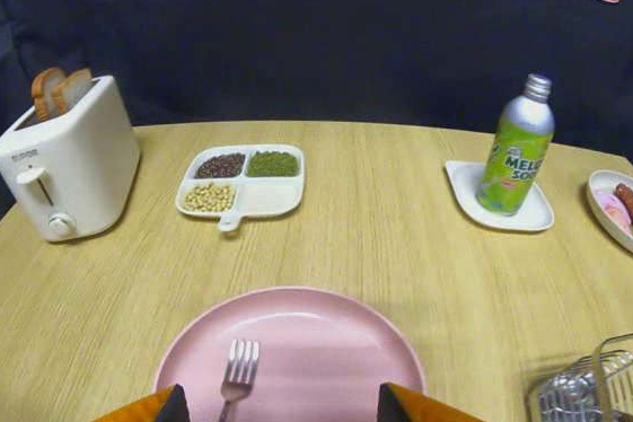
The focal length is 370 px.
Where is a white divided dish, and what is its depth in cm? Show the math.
Pixel: (243, 182)
Opposite edges: (177, 191), (304, 184)
Size in pixels = √((304 − 177)² + (191 − 184)²) = 127 px
Physical size ≈ 15.9 cm
Distance = focal length × physical size ÷ size in pixels = 370 × 15.9 ÷ 127 = 46.3 cm
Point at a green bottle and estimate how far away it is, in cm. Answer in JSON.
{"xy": [515, 154], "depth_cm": 32.9}
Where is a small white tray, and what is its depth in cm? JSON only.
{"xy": [533, 217], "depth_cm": 38.8}
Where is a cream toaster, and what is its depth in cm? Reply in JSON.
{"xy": [67, 161], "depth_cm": 33.1}
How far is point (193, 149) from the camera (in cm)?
55.4
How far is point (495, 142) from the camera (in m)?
0.352
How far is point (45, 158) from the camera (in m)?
0.316
